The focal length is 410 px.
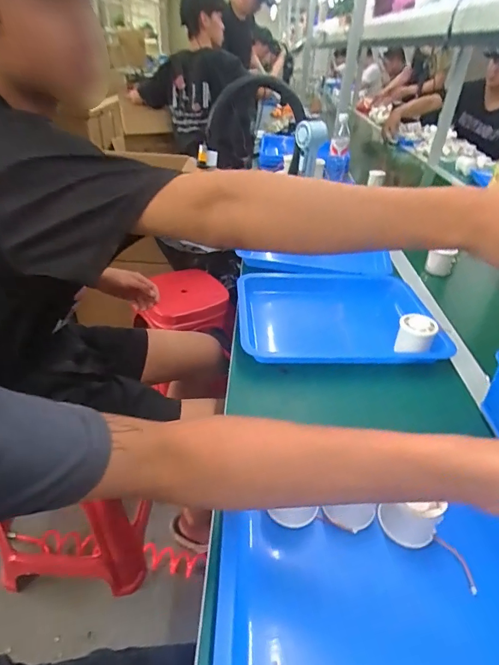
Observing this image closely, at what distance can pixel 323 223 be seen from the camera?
40.7 cm

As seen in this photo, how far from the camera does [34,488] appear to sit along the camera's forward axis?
25.3 cm

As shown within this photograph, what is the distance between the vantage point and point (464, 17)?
0.781m

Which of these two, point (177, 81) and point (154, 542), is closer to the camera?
point (154, 542)

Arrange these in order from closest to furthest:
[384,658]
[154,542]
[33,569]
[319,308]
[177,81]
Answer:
[384,658]
[319,308]
[33,569]
[154,542]
[177,81]

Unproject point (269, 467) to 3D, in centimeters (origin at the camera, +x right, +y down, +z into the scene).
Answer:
(1.5, 10.2, 30.6)

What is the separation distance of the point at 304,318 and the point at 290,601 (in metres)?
0.545

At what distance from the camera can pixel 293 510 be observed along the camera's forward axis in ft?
1.330

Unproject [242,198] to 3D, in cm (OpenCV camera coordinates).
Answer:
(-0.7, -13.5, 41.0)

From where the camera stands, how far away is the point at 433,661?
34.2cm

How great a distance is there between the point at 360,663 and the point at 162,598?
858 millimetres

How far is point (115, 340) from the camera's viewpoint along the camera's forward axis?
0.922 meters

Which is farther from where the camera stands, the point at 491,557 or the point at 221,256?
the point at 221,256

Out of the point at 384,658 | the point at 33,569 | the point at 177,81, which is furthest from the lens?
the point at 177,81

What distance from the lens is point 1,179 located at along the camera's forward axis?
17.09 inches

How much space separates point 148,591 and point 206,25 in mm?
2644

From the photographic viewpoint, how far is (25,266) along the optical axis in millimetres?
494

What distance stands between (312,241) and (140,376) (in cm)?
63.8

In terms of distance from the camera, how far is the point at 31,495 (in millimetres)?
255

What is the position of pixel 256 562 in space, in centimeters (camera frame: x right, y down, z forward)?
(0.7, 22.3, 39.3)

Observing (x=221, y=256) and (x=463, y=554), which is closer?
(x=463, y=554)

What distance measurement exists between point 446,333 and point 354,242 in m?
0.349

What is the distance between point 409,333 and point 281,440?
39.7 cm
